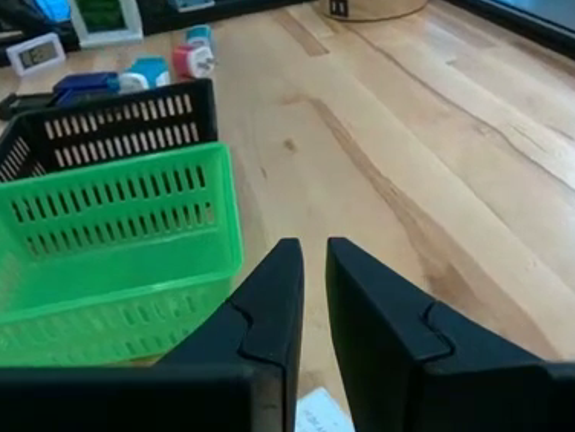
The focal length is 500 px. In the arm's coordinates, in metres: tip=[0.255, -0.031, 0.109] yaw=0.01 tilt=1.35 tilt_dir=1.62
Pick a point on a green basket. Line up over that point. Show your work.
Green basket: pixel (86, 265)
Going straight down, the gripper lands: below the image
Gap right in the image ~ -0.150 m
Gap up in the image ~ 0.148 m
Image right, in the arm's axes = (cos(yaw), sin(yaw)) = (cos(0.01), sin(0.01)) = (1.000, 0.010)
Image up, in the arm's axes = (-sin(yaw), cos(yaw)) = (-0.010, 1.000)
Move = gap right * image right + gap up * image up = -0.150 * (1.000, 0.010) + 0.148 * (-0.010, 1.000) = (-0.151, 0.146) m
New position = tip + move = (0.255, -0.031) + (-0.151, 0.146) = (0.104, 0.115) m
Distance to move = sqrt((-0.151)**2 + 0.146**2) = 0.210 m
Lined up to begin with (within 0.02 m)? 0.210 >= 0.02, so no
